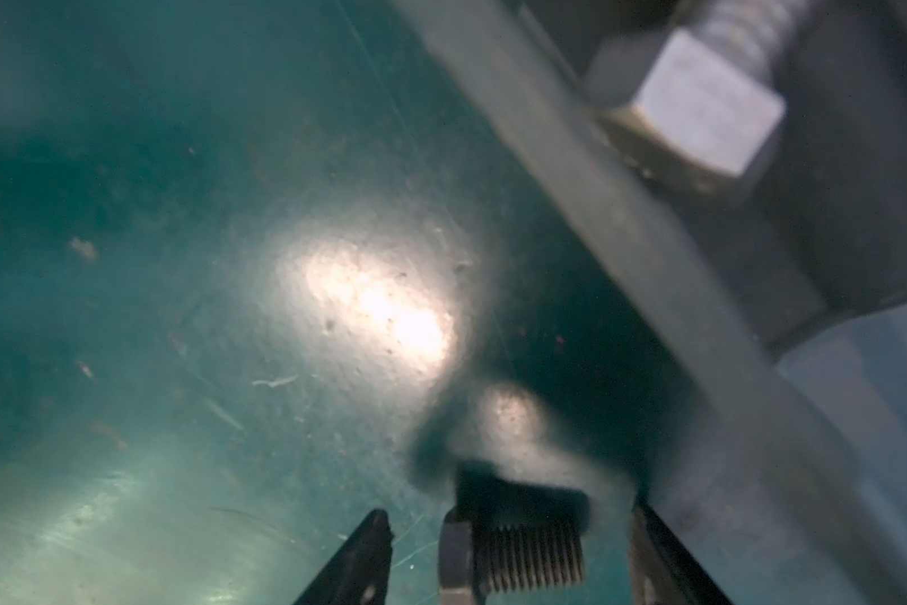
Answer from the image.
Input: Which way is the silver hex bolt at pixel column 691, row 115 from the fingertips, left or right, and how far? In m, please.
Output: Something like 0.021 m to the right.
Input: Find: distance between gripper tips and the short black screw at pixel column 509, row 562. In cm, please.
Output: It measures 0.6 cm.
